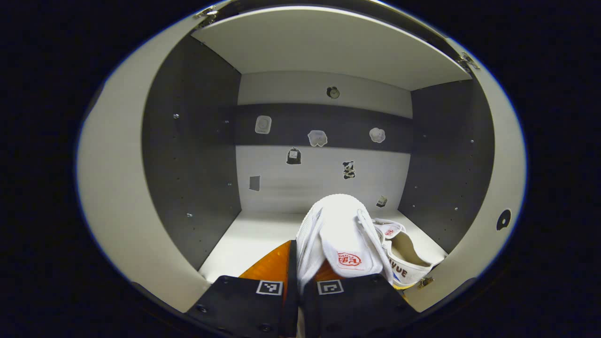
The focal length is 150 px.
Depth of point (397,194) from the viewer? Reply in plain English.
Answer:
Seen from the camera, point (397,194) lies at a depth of 447 mm.
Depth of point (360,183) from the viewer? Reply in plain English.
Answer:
Seen from the camera, point (360,183) lies at a depth of 432 mm.
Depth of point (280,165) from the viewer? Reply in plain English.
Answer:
Seen from the camera, point (280,165) lies at a depth of 403 mm.
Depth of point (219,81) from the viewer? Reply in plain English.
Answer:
Seen from the camera, point (219,81) lies at a depth of 217 mm.
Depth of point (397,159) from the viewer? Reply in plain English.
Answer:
Seen from the camera, point (397,159) lies at a depth of 411 mm.
